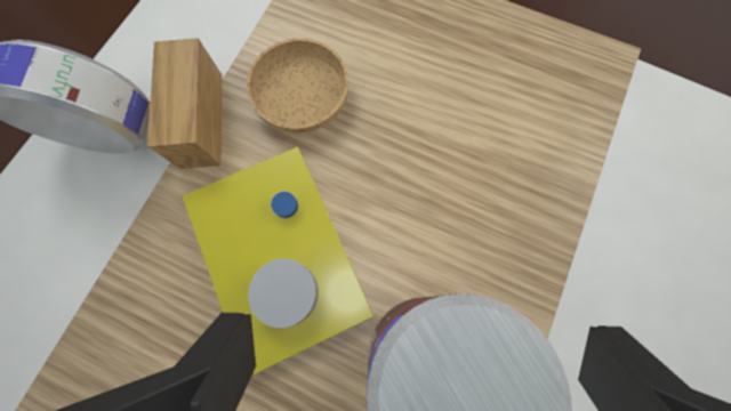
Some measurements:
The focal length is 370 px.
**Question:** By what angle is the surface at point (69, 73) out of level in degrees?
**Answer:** 35 degrees

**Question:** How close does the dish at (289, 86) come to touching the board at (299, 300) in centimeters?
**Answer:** 1.1 centimeters

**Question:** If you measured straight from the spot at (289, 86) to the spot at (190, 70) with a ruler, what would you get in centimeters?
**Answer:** 6.9 centimeters

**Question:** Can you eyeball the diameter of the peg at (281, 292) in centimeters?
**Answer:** 4.0 centimeters

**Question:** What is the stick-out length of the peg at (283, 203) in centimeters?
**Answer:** 0.8 centimeters

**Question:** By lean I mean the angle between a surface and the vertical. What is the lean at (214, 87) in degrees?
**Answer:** 0 degrees

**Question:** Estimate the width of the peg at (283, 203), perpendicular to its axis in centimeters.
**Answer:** 1.7 centimeters

